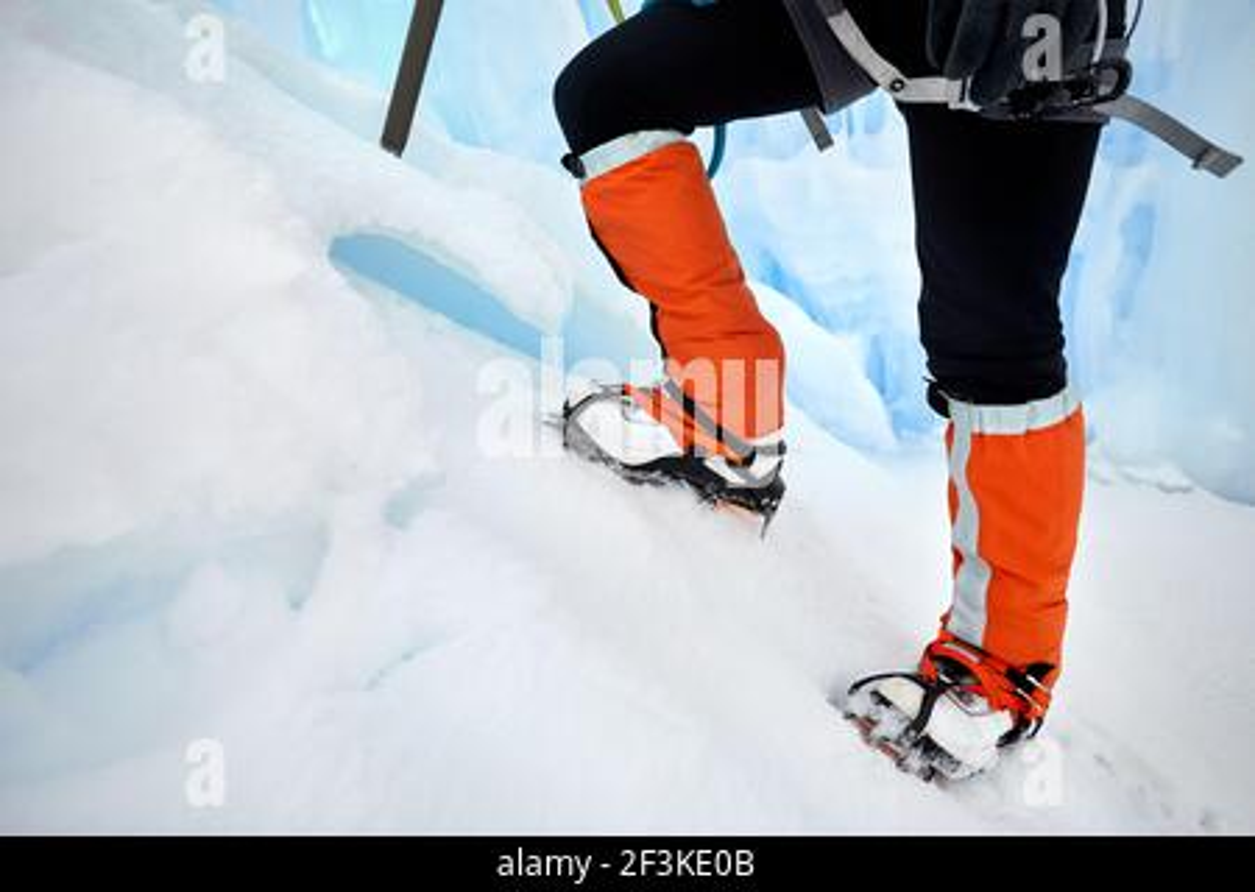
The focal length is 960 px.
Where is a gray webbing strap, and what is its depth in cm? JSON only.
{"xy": [1172, 135], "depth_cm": 115.7}
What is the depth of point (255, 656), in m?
1.022
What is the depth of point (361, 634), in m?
1.067
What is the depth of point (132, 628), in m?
1.042
